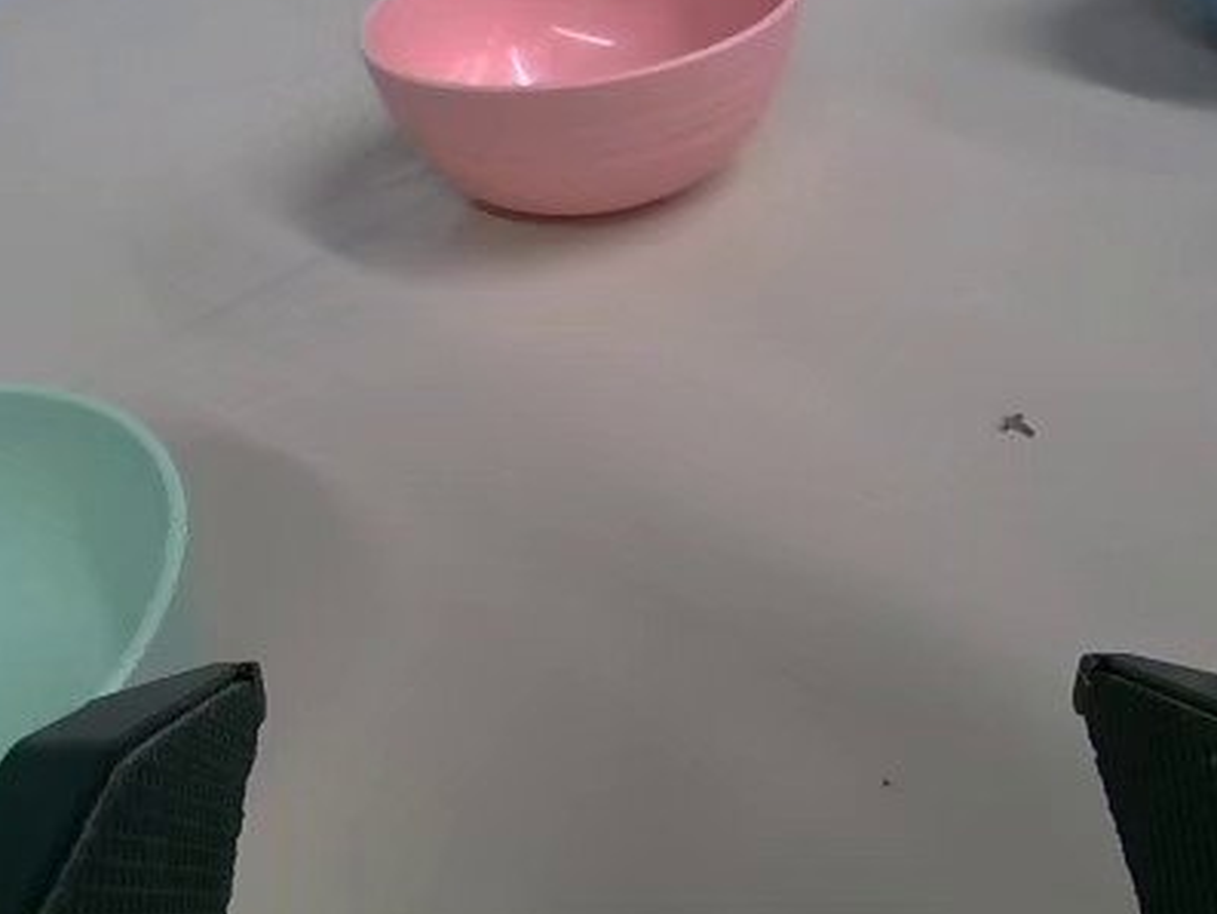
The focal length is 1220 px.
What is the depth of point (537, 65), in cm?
40.3
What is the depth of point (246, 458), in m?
0.311
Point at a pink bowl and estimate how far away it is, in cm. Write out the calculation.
Location: (645, 99)
Edge pixels: (369, 69), (783, 69)
Size in pixels = 783 - 369 = 414 px
Actual size ~ 11.4 cm
Depth = focal length * actual size / size in pixels = 1220 * 11.4 / 414 = 33.6 cm
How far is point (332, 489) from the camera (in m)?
0.296
